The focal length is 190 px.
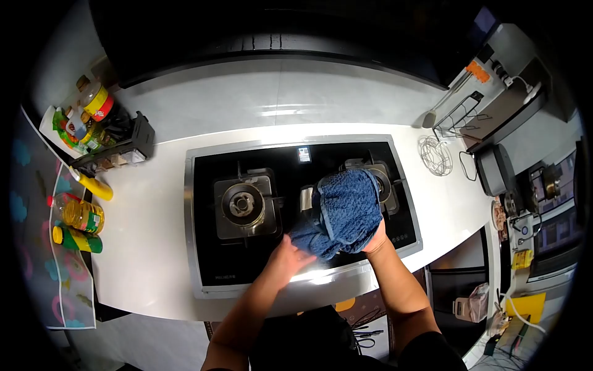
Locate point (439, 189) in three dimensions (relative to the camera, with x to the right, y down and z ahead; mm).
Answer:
(617, 21, 667)

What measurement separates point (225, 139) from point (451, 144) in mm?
1139

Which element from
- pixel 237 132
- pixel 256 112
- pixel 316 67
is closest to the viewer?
pixel 316 67

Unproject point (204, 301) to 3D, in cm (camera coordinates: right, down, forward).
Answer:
(-27.2, 33.8, 42.7)

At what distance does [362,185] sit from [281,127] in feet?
1.468

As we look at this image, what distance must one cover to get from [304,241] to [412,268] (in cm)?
49.5

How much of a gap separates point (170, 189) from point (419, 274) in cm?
177.7

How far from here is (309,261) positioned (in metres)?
0.405

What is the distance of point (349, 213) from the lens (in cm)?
28.4

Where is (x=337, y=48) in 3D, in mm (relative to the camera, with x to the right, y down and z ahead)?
(114, -393, 438)

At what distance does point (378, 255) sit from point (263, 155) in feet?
1.436

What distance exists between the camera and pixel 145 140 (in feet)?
1.418

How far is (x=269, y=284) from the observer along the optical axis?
337mm

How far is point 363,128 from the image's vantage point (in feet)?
2.429

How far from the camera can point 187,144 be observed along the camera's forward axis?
579mm

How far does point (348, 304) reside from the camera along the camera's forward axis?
3.557ft

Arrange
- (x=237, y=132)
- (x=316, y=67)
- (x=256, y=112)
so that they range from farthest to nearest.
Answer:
(x=237, y=132)
(x=256, y=112)
(x=316, y=67)

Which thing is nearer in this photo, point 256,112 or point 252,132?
point 256,112

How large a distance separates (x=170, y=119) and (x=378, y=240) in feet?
2.246

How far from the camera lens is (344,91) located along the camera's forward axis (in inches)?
21.46

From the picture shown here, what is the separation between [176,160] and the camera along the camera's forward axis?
553 mm

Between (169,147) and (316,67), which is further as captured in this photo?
(169,147)
